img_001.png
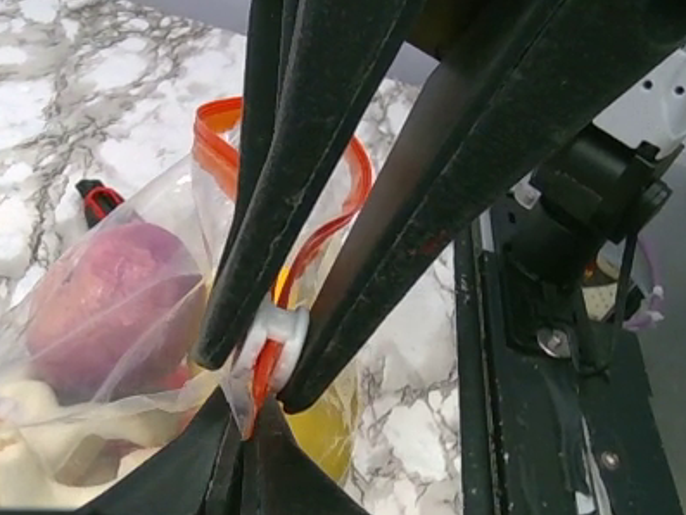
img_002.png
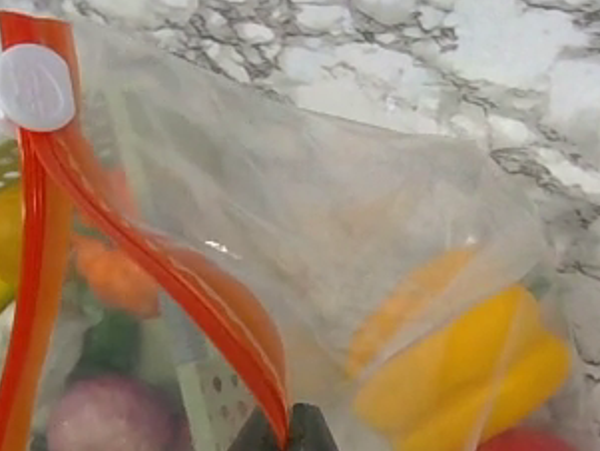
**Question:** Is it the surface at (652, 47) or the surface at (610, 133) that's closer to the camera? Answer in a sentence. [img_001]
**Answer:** Between the surface at (652, 47) and the surface at (610, 133), the one closer to the camera is the surface at (652, 47).

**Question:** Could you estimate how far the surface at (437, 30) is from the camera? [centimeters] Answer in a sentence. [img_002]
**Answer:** The surface at (437, 30) sits 38.0 cm from the camera.

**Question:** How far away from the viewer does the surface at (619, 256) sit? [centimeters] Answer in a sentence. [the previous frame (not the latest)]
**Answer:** The z-distance from the camera to the surface at (619, 256) is 59.5 cm.

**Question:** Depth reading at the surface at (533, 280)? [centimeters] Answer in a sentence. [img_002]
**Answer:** The distance between the lens and the surface at (533, 280) is 34.2 cm.

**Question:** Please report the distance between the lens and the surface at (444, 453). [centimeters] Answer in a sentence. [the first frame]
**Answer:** The camera sees the surface at (444, 453) at a depth of 42.5 cm.

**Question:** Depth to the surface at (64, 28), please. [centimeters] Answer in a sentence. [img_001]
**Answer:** Looking through the camera, the surface at (64, 28) is about 66.1 cm away.

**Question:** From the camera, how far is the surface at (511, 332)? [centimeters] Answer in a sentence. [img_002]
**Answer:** The distance between the lens and the surface at (511, 332) is 28.5 cm.

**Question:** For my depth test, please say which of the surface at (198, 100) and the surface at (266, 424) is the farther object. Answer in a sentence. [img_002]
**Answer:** Measured from the camera, the farther of the surface at (198, 100) and the surface at (266, 424) is the surface at (198, 100).

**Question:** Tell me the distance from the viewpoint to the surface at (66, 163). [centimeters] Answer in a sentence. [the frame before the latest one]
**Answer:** The distance between the lens and the surface at (66, 163) is 51.6 cm.

